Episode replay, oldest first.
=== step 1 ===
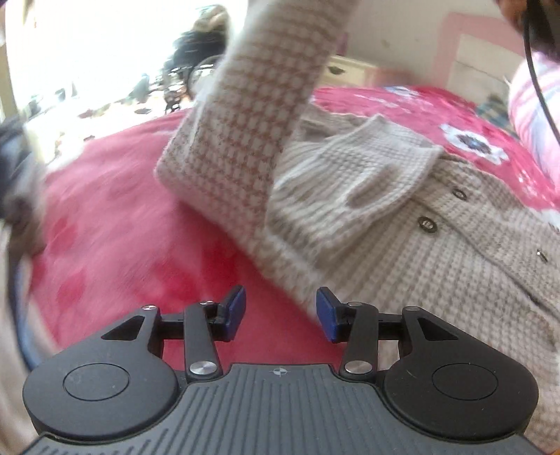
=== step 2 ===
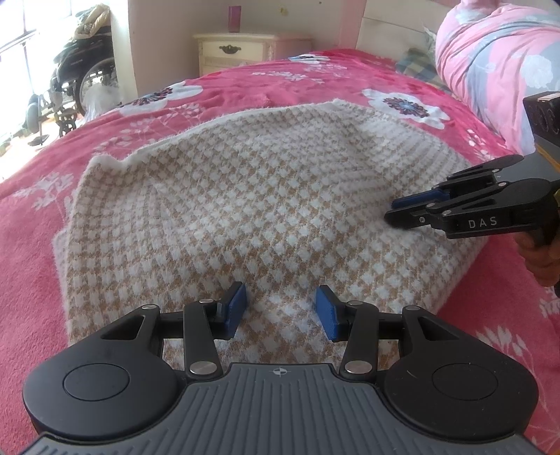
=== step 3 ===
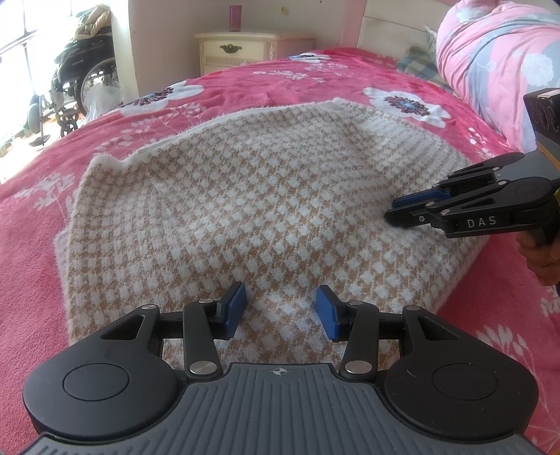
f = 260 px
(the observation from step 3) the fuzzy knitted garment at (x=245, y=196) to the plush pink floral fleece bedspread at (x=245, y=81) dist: 47cm
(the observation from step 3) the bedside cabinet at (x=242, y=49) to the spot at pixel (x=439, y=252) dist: 129cm
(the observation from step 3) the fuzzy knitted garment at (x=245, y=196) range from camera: 20cm
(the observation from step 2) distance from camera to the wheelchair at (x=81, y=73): 110cm
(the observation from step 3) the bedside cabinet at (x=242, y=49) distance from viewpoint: 105cm
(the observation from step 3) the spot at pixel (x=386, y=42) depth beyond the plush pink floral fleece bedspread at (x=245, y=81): 35cm
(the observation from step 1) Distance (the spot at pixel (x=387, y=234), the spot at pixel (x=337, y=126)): 29cm
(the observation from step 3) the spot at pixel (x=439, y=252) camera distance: 18cm
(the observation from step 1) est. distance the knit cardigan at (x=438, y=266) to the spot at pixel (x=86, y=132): 235cm
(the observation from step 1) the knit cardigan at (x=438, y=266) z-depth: 22cm
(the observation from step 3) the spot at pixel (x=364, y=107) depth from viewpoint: 36cm
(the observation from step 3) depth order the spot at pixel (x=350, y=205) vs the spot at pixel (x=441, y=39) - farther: the spot at pixel (x=441, y=39)
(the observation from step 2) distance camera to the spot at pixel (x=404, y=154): 28cm
